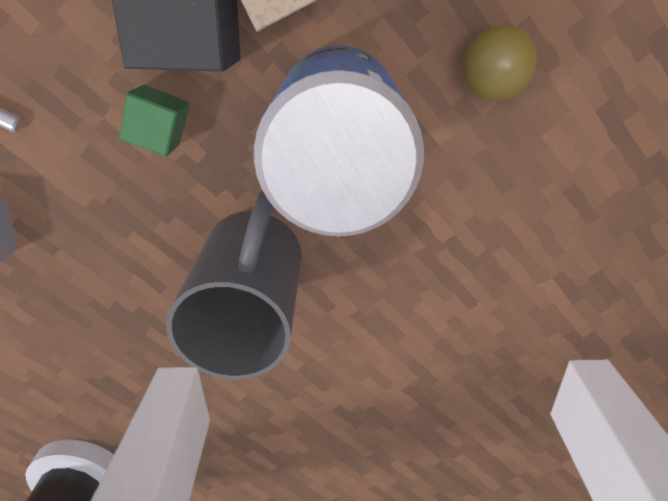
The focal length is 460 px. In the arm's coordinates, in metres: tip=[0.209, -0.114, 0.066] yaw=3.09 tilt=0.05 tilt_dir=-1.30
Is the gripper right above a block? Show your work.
Block: at (177, 33)
Spot straight below the gripper: (359, 191)
Offset right in the picture ~ -0.088 m
Offset up in the picture ~ 0.061 m
Picture right, in the arm's axes = (cos(yaw), sin(yaw)) = (cos(3.09), sin(3.09)) = (-0.999, 0.052)
Picture up, in the arm's axes = (-sin(yaw), cos(yaw)) = (-0.052, -0.999)
Move = offset right * picture right + offset up * picture up = -0.088 * (-0.999, 0.052) + 0.061 * (-0.052, -0.999) = (0.085, -0.066) m
Target = tip + move = (0.209, -0.114) + (0.085, -0.066) = (0.294, -0.180) m
Distance to move = sqrt(0.085**2 + (-0.066)**2) = 0.108 m
Lined up (within 0.02 m)? 0.108 >= 0.02, so no
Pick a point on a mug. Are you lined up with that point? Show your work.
Mug: at (235, 315)
Spot straight below the gripper: (359, 191)
Offset right in the picture ~ -0.086 m
Offset up in the picture ~ -0.125 m
Picture right, in the arm's axes = (cos(yaw), sin(yaw)) = (cos(3.09), sin(3.09)) = (-0.999, 0.052)
Picture up, in the arm's axes = (-sin(yaw), cos(yaw)) = (-0.052, -0.999)
Move = offset right * picture right + offset up * picture up = -0.086 * (-0.999, 0.052) + (-0.125) * (-0.052, -0.999) = (0.092, 0.120) m
Target = tip + move = (0.209, -0.114) + (0.092, 0.120) = (0.301, 0.006) m
Distance to move = sqrt(0.092**2 + 0.120**2) = 0.151 m
Lined up (within 0.02 m)? 0.151 >= 0.02, so no
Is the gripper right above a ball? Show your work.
Ball: at (499, 63)
Spot straight below the gripper: (359, 191)
Offset right in the picture ~ 0.076 m
Offset up in the picture ~ 0.043 m
Picture right, in the arm's axes = (cos(yaw), sin(yaw)) = (cos(3.09), sin(3.09)) = (-0.999, 0.052)
Picture up, in the arm's axes = (-sin(yaw), cos(yaw)) = (-0.052, -0.999)
Move = offset right * picture right + offset up * picture up = 0.076 * (-0.999, 0.052) + 0.043 * (-0.052, -0.999) = (-0.078, -0.039) m
Target = tip + move = (0.209, -0.114) + (-0.078, -0.039) = (0.131, -0.153) m
Distance to move = sqrt((-0.078)**2 + (-0.039)**2) = 0.087 m
Lined up (within 0.02 m)? 0.087 >= 0.02, so no
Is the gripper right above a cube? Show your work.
Cube: at (153, 120)
Spot straight below the gripper: (359, 191)
Offset right in the picture ~ -0.117 m
Offset up in the picture ~ 0.014 m
Picture right, in the arm's axes = (cos(yaw), sin(yaw)) = (cos(3.09), sin(3.09)) = (-0.999, 0.052)
Picture up, in the arm's axes = (-sin(yaw), cos(yaw)) = (-0.052, -0.999)
Move = offset right * picture right + offset up * picture up = -0.117 * (-0.999, 0.052) + 0.014 * (-0.052, -0.999) = (0.116, -0.020) m
Target = tip + move = (0.209, -0.114) + (0.116, -0.020) = (0.325, -0.134) m
Distance to move = sqrt(0.116**2 + (-0.020)**2) = 0.118 m
Lined up (within 0.02 m)? 0.118 >= 0.02, so no
